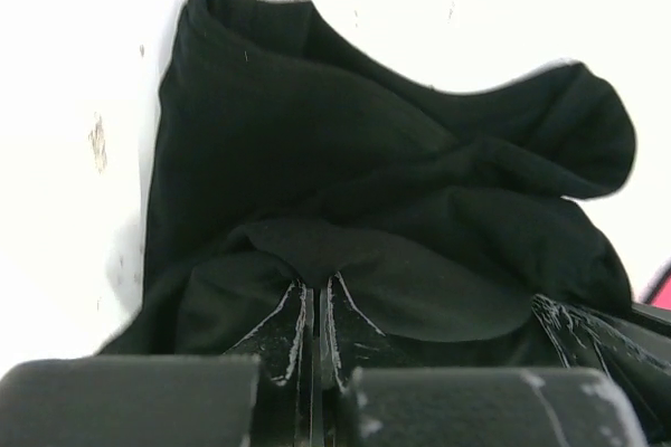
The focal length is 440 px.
How far ahead, along the approach direction, is the black cloth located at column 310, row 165 from the gripper fingers? Roughly 5.3 centimetres.
how much left or right till im lined up with the black cloth Probably 0.3 centimetres left.
